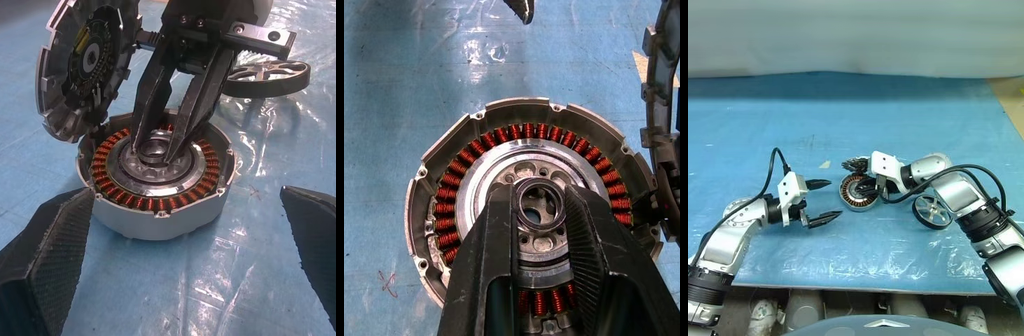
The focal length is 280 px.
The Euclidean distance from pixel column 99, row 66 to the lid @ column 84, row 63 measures 1.4 centimeters.
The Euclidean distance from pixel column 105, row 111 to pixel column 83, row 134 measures 2.2 centimeters.
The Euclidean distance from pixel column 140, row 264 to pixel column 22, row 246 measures 9.1 centimeters.
